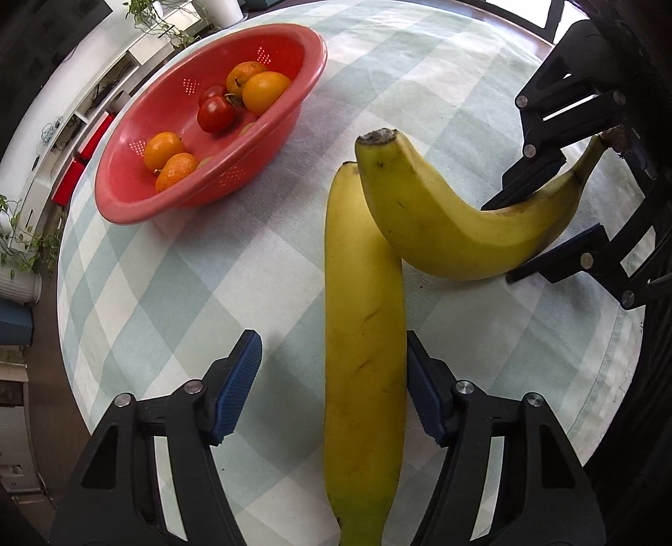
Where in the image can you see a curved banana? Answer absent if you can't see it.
(x=453, y=218)
